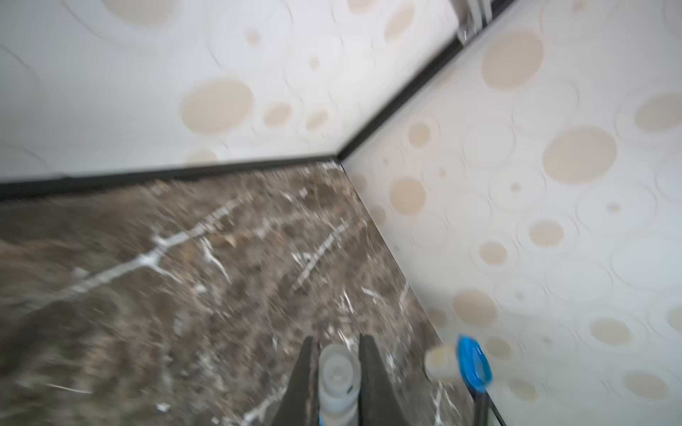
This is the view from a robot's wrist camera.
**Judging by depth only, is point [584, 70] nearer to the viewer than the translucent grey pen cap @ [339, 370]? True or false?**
False

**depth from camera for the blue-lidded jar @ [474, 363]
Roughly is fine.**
Around 48 cm

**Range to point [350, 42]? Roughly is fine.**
Around 37 cm

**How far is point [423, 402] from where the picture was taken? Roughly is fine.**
Around 49 cm

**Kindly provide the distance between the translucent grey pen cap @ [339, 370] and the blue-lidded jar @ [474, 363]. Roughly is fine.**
Around 55 cm

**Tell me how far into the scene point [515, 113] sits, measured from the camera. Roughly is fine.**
Around 51 cm

